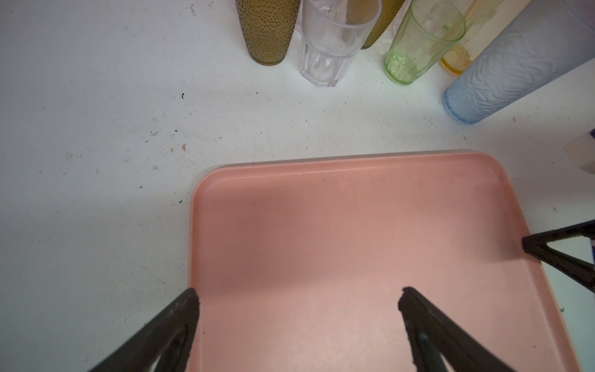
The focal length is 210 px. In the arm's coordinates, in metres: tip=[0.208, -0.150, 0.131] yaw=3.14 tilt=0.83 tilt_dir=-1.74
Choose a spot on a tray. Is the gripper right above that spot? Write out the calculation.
Tray: at (312, 238)
Where the gripper would land: (275, 282)
Offset right in the image ≈ 0.038 m
Offset up in the image ≈ 0.040 m
Image right, in the arm's axes = (cos(yaw), sin(yaw)) = (cos(3.14), sin(3.14)) = (-1.000, 0.002)
Image up, in the arm's axes = (-sin(yaw), cos(yaw)) = (-0.002, -1.000)
Move = offset right × image right + offset up × image up = 0.038 × (-1.000, 0.002) + 0.040 × (-0.002, -1.000) = (-0.038, -0.040) m
Target = tip + move = (0.208, -0.150) + (-0.038, -0.040) = (0.170, -0.190) m
Distance to move = √((-0.038)² + (-0.040)²) = 0.055 m
Lined up (within 0.02 m)? 0.055 ≥ 0.02, so no
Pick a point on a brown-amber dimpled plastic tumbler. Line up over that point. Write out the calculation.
Brown-amber dimpled plastic tumbler: at (267, 17)
Where the gripper would land: (275, 282)
Offset right in the image ≈ -0.022 m
Offset up in the image ≈ 0.244 m
Image right, in the arm's axes = (cos(yaw), sin(yaw)) = (cos(3.14), sin(3.14)) = (-1.000, 0.002)
Image up, in the arm's axes = (-sin(yaw), cos(yaw)) = (-0.002, -1.000)
Move = offset right × image right + offset up × image up = -0.022 × (-1.000, 0.002) + 0.244 × (-0.002, -1.000) = (0.022, -0.244) m
Target = tip + move = (0.208, -0.150) + (0.022, -0.244) = (0.230, -0.394) m
Distance to move = √(0.022² + (-0.244)²) = 0.245 m
Lined up to begin with (within 0.02 m)? 0.245 ≥ 0.02, so no
